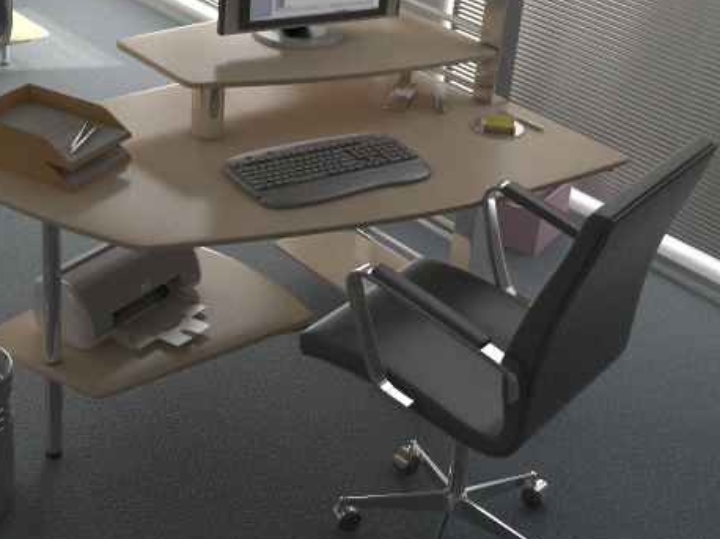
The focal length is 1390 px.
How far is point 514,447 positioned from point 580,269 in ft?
1.43

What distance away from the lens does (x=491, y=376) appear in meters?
3.00

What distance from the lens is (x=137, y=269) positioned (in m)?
3.44

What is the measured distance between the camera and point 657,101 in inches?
177

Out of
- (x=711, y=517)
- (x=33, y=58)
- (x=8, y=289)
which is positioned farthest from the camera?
(x=33, y=58)

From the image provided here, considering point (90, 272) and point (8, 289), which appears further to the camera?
point (8, 289)

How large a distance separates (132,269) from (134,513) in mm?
594

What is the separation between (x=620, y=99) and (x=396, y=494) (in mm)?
1873

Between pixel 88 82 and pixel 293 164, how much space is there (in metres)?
2.52

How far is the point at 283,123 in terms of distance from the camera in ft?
11.5

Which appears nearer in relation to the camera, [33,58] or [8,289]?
[8,289]

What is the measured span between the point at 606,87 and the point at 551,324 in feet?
7.08

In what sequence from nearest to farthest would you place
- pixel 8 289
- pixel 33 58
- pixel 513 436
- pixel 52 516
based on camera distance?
pixel 513 436 < pixel 52 516 < pixel 8 289 < pixel 33 58

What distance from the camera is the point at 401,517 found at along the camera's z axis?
11.0 feet

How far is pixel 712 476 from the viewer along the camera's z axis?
11.9 ft

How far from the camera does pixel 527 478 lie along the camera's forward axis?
3.42 meters

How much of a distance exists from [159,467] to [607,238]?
1423 millimetres

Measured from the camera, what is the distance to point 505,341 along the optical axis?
3.11 metres

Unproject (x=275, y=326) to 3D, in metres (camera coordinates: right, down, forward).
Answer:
(-0.21, 0.14, 3.53)

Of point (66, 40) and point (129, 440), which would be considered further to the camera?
point (66, 40)

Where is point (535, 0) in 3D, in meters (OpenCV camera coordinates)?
(0.59, -0.91, 4.75)

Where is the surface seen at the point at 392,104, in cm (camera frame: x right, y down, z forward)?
(8, -44, 367)

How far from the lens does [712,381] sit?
13.2 feet
